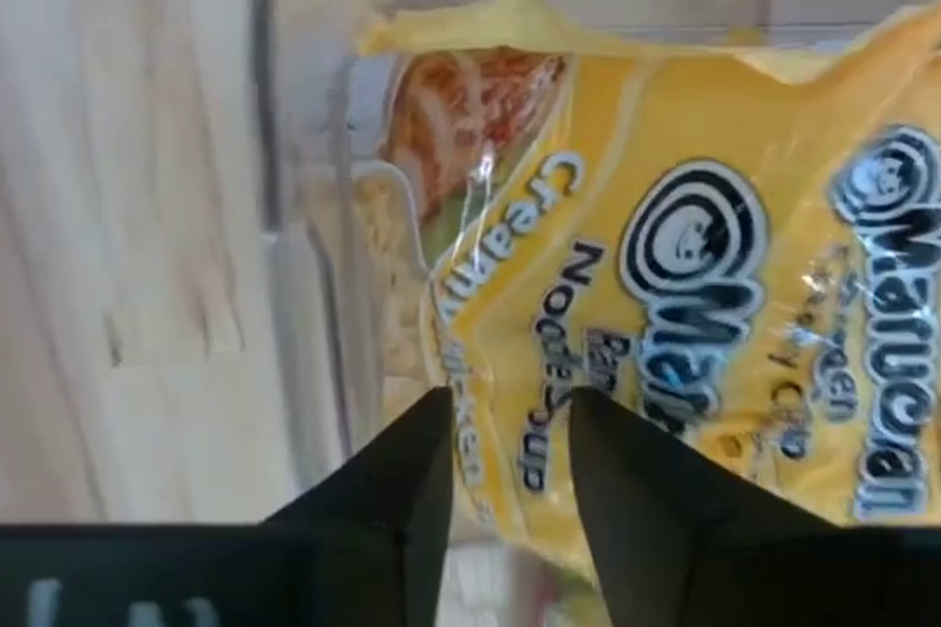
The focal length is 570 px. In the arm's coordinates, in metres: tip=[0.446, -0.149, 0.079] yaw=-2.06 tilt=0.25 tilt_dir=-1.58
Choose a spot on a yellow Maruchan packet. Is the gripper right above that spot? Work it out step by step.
Yellow Maruchan packet: pixel (617, 164)
Spot straight below the gripper: (504, 404)
Error right in the image ≈ 0.017 m
Error up in the image ≈ 0.047 m
Image right, in the arm's axes = (cos(yaw), sin(yaw)) = (cos(-2.06), sin(-2.06)) = (-0.470, -0.883)
Image up, in the arm's axes = (-sin(yaw), cos(yaw)) = (0.883, -0.470)
Move = error right × image right + error up × image up = 0.017 × (-0.470, -0.883) + 0.047 × (0.883, -0.470) = (0.034, -0.037) m
Target = tip + move = (0.446, -0.149) + (0.034, -0.037) = (0.480, -0.186) m
Distance to move = √(0.034² + (-0.037)²) = 0.050 m
Lined up (within 0.02 m)? 0.050 ≥ 0.02, so no
